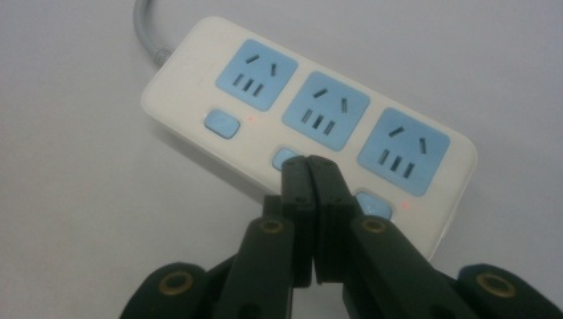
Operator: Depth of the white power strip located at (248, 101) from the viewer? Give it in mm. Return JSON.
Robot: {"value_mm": 148}
